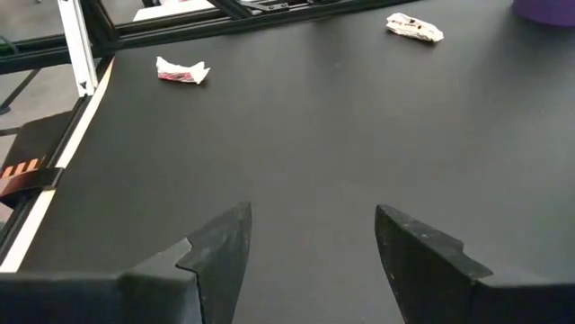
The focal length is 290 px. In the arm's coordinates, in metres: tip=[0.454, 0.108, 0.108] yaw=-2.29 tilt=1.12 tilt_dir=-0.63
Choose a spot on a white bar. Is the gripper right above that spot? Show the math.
White bar: at (84, 82)
Spot straight below the gripper: (336, 308)
Offset right in the picture ~ -0.314 m
Offset up in the picture ~ 0.294 m
Picture right, in the arm's axes = (cos(yaw), sin(yaw)) = (cos(-2.29), sin(-2.29)) = (-0.659, -0.752)
Picture up, in the arm's axes = (-sin(yaw), cos(yaw)) = (0.752, -0.659)
Move = offset right * picture right + offset up * picture up = -0.314 * (-0.659, -0.752) + 0.294 * (0.752, -0.659) = (0.428, 0.042) m
Target = tip + move = (0.454, 0.108) + (0.428, 0.042) = (0.882, 0.150) m
Distance to move = sqrt(0.428**2 + 0.042**2) = 0.430 m
Lined up (within 0.02 m)? 0.430 >= 0.02, so no
